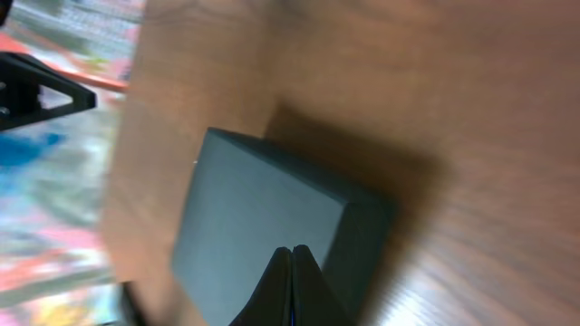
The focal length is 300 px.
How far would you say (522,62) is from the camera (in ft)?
0.68

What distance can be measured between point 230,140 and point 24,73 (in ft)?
0.59

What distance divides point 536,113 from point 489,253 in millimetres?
102

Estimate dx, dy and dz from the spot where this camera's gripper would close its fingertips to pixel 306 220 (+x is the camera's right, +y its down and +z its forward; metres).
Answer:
(0.015, 0.009, 0.126)

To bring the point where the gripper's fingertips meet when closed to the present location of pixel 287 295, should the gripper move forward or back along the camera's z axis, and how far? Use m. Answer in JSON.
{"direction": "back", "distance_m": 0.025}

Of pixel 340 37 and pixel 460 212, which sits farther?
pixel 340 37

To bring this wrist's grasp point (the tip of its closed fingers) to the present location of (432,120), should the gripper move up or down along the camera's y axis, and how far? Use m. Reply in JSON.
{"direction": "up", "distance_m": 0.069}

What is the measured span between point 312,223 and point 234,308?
122mm

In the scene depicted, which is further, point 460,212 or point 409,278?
point 409,278

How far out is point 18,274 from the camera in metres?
1.12

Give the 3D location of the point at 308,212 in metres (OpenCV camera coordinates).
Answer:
(0.016, 0.038, 0.221)

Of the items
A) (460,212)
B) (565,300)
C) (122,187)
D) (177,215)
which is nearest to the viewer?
(565,300)

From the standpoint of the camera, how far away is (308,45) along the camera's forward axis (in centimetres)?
35.3

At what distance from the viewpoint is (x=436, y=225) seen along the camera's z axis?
23.5 centimetres

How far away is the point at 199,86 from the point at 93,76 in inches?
28.66

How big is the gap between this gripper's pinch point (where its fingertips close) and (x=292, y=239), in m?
0.14

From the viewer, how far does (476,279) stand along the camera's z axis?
213mm

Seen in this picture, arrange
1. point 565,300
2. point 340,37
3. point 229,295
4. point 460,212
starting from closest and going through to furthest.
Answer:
point 565,300
point 460,212
point 229,295
point 340,37

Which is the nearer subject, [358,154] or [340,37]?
[358,154]

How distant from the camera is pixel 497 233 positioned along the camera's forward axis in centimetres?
20.6

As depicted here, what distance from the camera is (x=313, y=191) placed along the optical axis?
220mm

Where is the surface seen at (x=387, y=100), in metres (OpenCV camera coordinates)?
(0.094, -0.058, 0.275)

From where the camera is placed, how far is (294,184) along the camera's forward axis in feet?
0.77

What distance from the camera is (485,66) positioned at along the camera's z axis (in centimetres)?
22.2

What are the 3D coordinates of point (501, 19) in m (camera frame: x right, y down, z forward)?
(0.161, -0.107, 0.218)

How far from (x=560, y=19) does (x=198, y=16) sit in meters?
0.55

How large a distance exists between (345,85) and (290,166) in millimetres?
114
